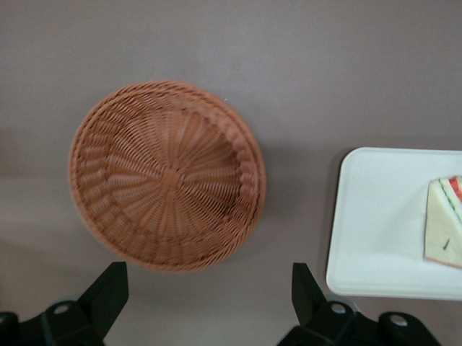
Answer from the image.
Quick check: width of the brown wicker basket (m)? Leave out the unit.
0.287

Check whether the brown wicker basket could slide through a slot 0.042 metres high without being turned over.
No

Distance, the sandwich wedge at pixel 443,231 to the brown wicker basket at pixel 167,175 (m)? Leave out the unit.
0.472

